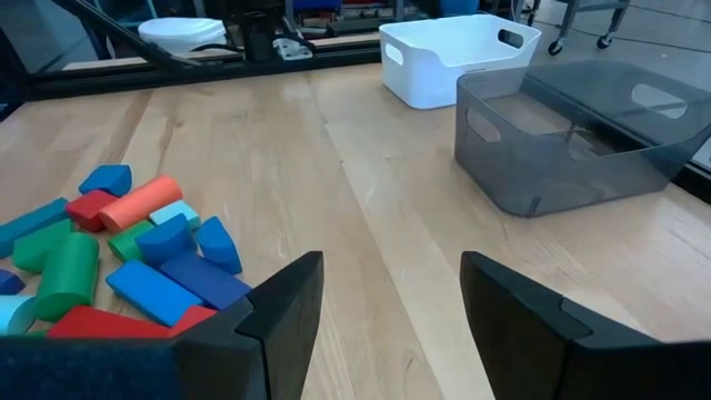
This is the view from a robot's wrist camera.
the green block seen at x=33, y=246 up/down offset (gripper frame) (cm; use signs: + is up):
-7.1
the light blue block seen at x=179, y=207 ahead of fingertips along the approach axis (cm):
18.9
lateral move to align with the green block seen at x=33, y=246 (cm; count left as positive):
25.6
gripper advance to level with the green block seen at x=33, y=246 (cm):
14.5
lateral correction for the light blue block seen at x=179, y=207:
left
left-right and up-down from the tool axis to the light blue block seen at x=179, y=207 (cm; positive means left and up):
[16.3, -5.7]
